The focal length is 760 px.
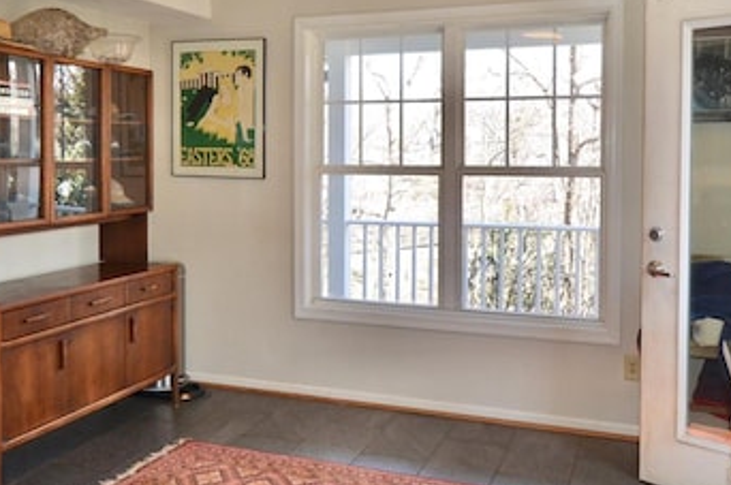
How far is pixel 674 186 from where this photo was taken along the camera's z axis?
10.1 feet

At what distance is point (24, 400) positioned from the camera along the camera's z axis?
3.17m

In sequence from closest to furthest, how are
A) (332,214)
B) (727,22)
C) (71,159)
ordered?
(727,22), (71,159), (332,214)

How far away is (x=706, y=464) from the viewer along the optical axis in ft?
10.2

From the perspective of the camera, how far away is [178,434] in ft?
12.4

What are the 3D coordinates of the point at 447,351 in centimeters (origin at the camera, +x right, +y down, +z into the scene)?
(43, 56, 403)

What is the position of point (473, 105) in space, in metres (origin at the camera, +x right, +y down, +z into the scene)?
(0.56, -0.72, 3.91)

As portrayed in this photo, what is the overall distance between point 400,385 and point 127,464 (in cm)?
145

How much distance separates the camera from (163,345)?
13.3 ft

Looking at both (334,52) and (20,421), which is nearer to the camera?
(20,421)

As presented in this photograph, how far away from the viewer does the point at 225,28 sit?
425 centimetres

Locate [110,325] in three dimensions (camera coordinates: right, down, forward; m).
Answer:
(-1.22, 0.39, 3.65)

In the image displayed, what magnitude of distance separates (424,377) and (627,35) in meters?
2.00

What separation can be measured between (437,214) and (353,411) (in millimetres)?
1129

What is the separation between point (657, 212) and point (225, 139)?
7.78 feet

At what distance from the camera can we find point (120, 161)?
13.1ft

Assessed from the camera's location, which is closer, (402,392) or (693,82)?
(693,82)

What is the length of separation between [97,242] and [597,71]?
285 centimetres

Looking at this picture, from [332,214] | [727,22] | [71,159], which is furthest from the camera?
[332,214]

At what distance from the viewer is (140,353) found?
3877 millimetres

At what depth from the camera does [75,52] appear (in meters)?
3.50

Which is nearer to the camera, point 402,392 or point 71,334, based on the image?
point 71,334

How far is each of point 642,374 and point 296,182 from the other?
1998 mm
